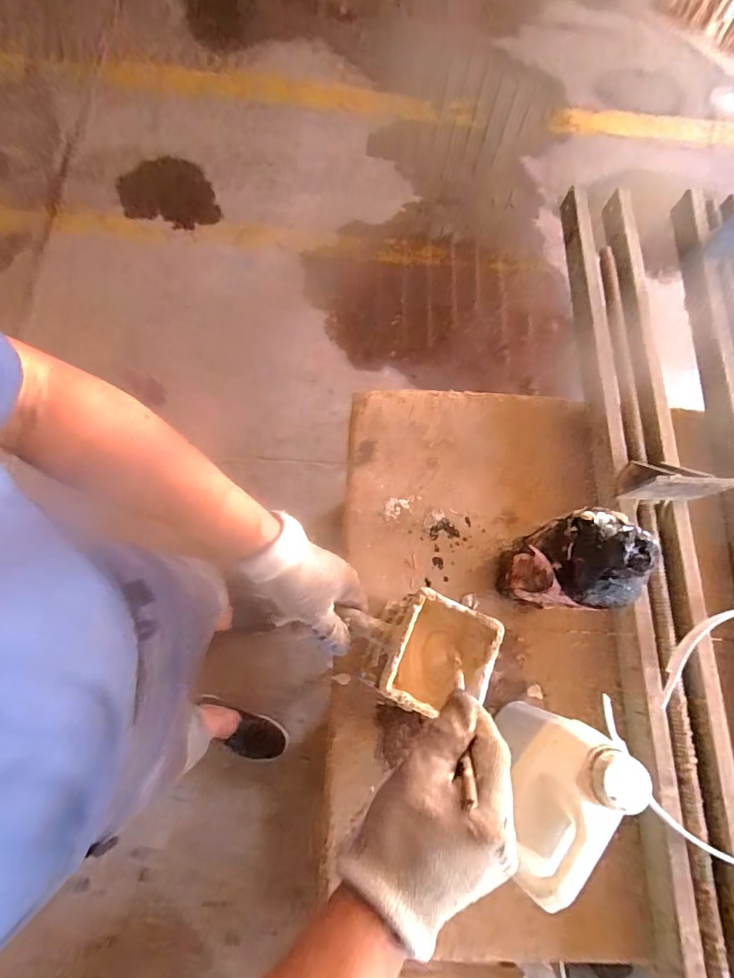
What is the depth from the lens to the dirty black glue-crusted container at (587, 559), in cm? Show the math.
Opposite edges: (499, 557), (658, 563)
Real span parallel to the image plane ≈ 18.4 cm
Apparent span = √((658 - 499)² + (563 - 557)²) = 159 px
Focal length ≈ 450 px
Distance = focal length · real span / apparent span = 450 · 18.4 / 159 = 52.1 cm
